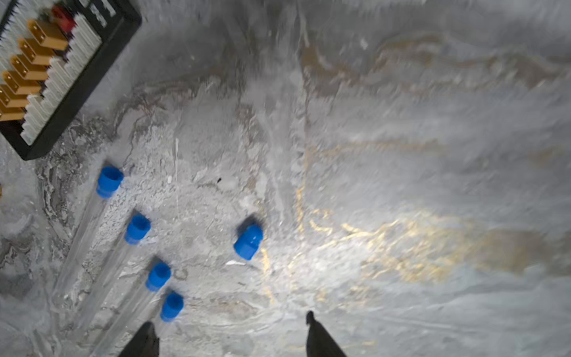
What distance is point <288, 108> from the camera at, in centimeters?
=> Approximately 17.2 cm
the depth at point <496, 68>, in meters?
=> Approximately 0.159 m
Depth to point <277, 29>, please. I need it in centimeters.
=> Approximately 16.2 cm
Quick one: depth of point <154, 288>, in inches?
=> Approximately 7.9 in
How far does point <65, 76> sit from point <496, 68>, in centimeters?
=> Approximately 25.8 cm
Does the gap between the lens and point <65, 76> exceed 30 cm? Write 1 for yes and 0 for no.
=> 0
